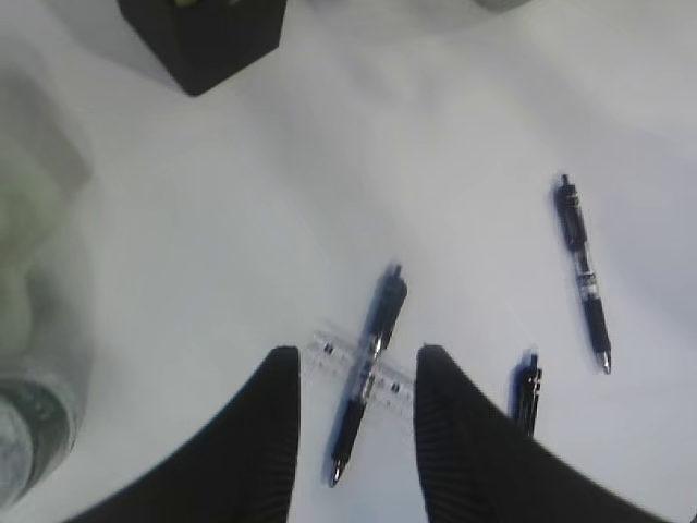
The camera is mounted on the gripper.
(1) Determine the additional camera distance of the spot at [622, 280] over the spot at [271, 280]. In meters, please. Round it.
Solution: 0.06
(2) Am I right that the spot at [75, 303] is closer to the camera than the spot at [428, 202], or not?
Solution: Yes
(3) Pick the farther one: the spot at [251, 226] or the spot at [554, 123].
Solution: spot at [554, 123]
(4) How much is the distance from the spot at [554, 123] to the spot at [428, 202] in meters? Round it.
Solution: 0.12
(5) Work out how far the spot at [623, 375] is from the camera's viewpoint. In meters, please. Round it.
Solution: 0.39
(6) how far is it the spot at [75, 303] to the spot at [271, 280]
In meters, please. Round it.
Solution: 0.11
